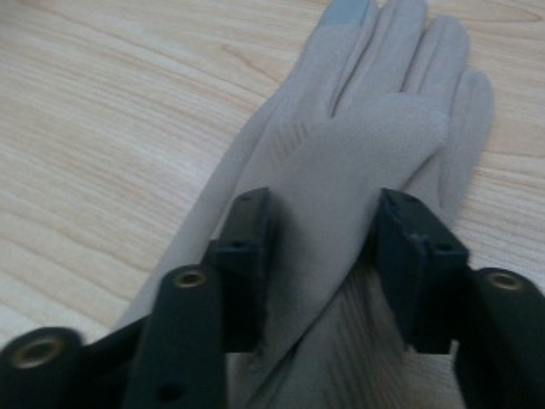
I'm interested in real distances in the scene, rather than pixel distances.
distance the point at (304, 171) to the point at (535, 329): 7.1 centimetres.
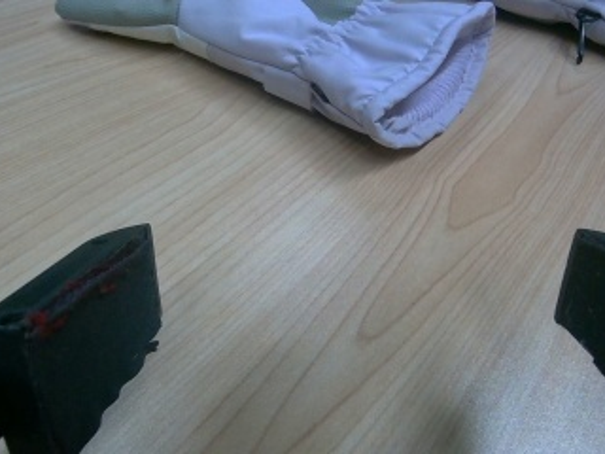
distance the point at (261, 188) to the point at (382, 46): 8.0 centimetres.
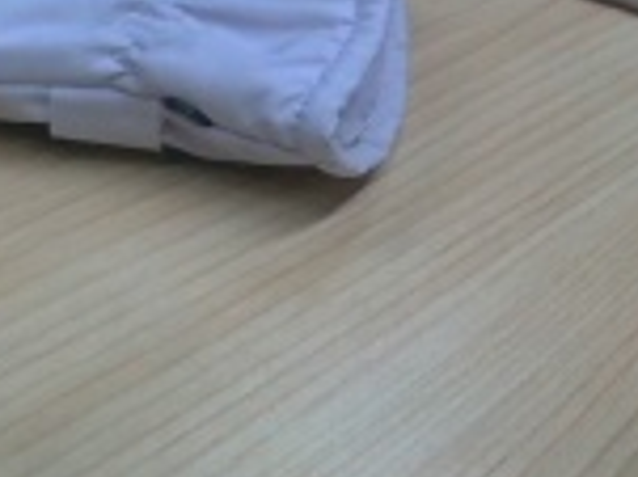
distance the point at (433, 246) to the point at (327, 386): 4.6 centimetres.
